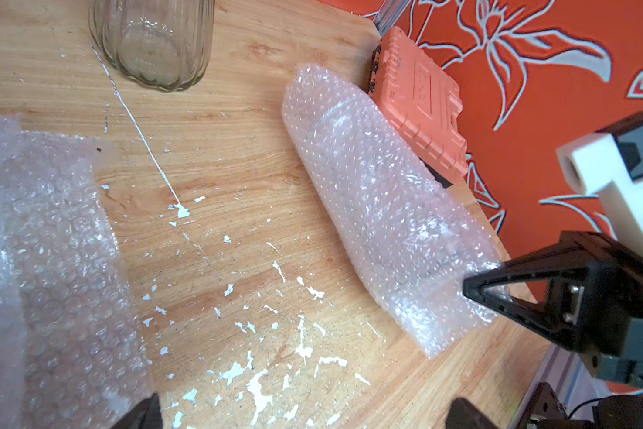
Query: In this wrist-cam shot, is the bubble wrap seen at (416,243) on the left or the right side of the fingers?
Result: right
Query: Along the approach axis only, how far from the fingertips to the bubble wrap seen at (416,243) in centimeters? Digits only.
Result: 17.5
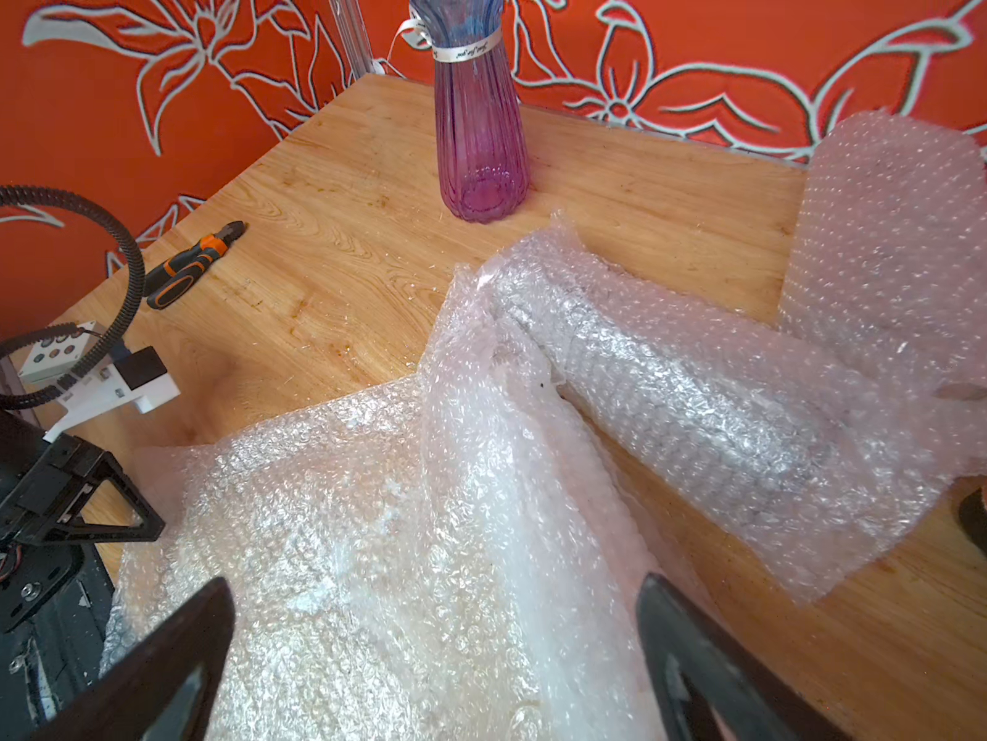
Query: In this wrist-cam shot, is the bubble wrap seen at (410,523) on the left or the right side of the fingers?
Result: left
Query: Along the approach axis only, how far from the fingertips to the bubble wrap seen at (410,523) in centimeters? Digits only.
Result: 17.9
